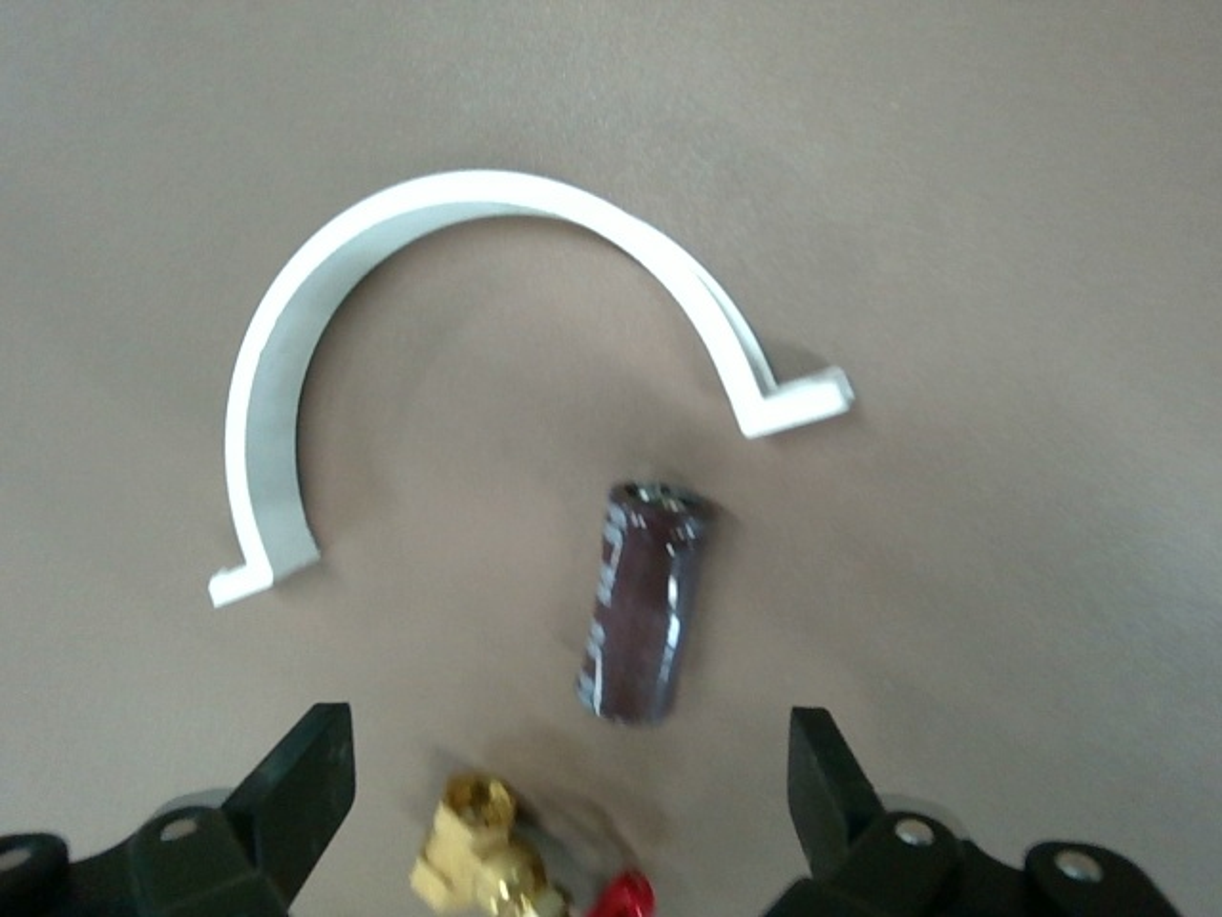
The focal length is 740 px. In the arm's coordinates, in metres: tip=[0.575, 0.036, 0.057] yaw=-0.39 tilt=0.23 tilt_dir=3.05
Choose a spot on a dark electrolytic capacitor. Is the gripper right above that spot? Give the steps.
Dark electrolytic capacitor: at (644, 598)
Where the gripper would land: (609, 676)
Error right in the image ≈ 0.010 m
Error up in the image ≈ 0.023 m
Image right, in the arm's axes = (cos(yaw), sin(yaw)) = (cos(-0.39), sin(-0.39)) = (0.925, -0.380)
Image up, in the arm's axes = (-sin(yaw), cos(yaw)) = (0.380, 0.925)
Move = error right × image right + error up × image up = 0.010 × (0.925, -0.380) + 0.023 × (0.380, 0.925) = (0.018, 0.017) m
Goal = tip + move = (0.575, 0.036) + (0.018, 0.017) = (0.593, 0.053) m
Length of the move = √(0.018² + 0.017²) = 0.025 m
Lined up (within 0.02 m)? 0.025 ≥ 0.02, so no
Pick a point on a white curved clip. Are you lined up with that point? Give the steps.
White curved clip: at (369, 237)
Where the gripper would land: (609, 676)
Error right in the image ≈ -0.067 m
Error up in the image ≈ 0.119 m
Image right, in the arm's axes = (cos(yaw), sin(yaw)) = (cos(-0.39), sin(-0.39)) = (0.925, -0.380)
Image up, in the arm's axes = (-sin(yaw), cos(yaw)) = (0.380, 0.925)
Move = error right × image right + error up × image up = -0.067 × (0.925, -0.380) + 0.119 × (0.380, 0.925) = (-0.017, 0.136) m
Goal = tip + move = (0.575, 0.036) + (-0.017, 0.136) = (0.558, 0.172) m
Length of the move = √((-0.017)² + 0.136²) = 0.137 m
Lined up (within 0.02 m)? 0.137 ≥ 0.02, so no
